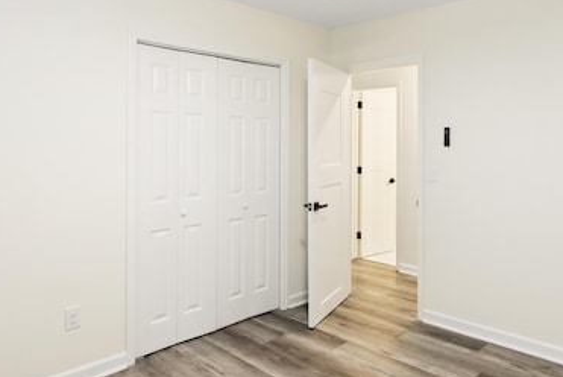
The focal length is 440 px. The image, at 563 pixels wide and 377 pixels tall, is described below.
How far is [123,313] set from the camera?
2.90 meters

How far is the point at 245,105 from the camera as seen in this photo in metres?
3.41

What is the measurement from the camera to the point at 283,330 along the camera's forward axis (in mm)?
3377

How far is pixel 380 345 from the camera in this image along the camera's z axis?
308 cm

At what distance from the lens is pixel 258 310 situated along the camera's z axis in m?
3.67

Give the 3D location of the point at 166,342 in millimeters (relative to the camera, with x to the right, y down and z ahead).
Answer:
(-752, 1013, 3144)

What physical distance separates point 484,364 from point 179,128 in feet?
8.24

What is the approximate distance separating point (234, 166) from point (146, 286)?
102 centimetres

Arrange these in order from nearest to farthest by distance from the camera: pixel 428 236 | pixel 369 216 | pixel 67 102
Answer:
1. pixel 67 102
2. pixel 428 236
3. pixel 369 216

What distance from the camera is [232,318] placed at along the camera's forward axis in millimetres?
3507

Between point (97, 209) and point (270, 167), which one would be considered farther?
point (270, 167)

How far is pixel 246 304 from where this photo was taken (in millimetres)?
3589

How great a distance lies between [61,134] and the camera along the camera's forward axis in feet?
8.40

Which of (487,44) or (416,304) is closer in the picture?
(487,44)

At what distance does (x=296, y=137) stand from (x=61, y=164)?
5.91 ft

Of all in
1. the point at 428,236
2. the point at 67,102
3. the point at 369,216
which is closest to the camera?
the point at 67,102

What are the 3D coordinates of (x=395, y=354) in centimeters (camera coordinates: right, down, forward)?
(76, 108, 294)

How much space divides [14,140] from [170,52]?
3.56 feet

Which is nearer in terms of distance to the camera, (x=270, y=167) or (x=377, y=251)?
(x=270, y=167)

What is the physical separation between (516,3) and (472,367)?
2.37 meters

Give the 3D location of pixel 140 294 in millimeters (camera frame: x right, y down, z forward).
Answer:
(-888, 661, 3005)

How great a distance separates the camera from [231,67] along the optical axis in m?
3.30

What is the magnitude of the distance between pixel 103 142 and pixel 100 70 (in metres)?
0.42
